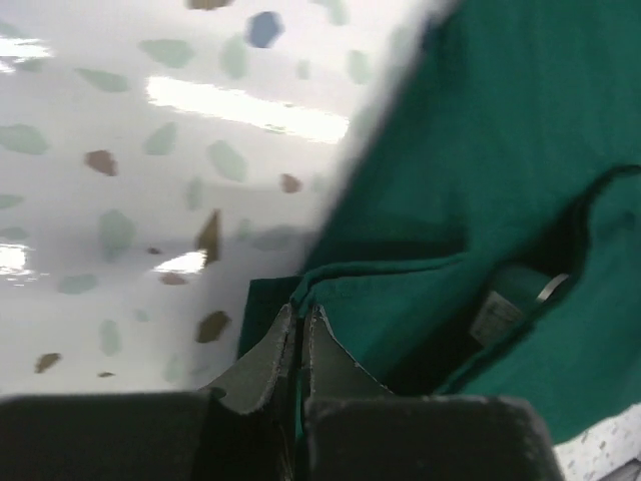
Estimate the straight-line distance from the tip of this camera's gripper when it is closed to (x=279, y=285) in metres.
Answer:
0.055

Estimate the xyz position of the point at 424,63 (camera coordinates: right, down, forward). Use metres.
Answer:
(0.050, -0.093, 0.199)

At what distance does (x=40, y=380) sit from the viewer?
0.515ft

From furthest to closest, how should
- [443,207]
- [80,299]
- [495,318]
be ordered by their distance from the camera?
[495,318], [443,207], [80,299]

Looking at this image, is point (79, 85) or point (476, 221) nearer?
point (79, 85)

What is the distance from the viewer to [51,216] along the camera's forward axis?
0.140m

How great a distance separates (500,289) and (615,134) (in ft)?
0.549

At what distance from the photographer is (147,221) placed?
0.158m

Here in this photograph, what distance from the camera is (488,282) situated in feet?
0.929

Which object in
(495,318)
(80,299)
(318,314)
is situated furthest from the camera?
(495,318)

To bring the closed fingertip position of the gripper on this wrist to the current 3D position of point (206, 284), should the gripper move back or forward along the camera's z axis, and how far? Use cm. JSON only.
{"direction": "forward", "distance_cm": 3.2}

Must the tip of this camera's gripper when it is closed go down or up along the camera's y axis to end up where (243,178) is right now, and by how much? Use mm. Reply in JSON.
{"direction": "up", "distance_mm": 53}

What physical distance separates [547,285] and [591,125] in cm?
13.4

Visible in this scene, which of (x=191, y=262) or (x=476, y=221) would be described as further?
(x=476, y=221)

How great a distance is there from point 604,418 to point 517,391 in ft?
0.672

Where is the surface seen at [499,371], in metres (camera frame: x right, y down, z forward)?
(0.108, 0.080, 0.243)

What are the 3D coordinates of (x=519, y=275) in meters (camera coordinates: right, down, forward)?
(0.135, 0.022, 0.272)

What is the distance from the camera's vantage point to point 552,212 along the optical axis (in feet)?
0.975

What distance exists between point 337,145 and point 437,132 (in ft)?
0.212

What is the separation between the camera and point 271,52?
0.160 metres

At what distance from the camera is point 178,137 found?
0.502 ft

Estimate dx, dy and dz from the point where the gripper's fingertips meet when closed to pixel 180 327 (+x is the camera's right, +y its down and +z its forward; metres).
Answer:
(-0.060, 0.014, 0.032)

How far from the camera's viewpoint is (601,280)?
0.899 ft

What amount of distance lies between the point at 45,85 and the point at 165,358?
0.120 metres

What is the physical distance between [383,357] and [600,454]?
0.611 metres

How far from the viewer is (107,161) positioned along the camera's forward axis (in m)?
0.144

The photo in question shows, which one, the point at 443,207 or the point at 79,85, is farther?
the point at 443,207
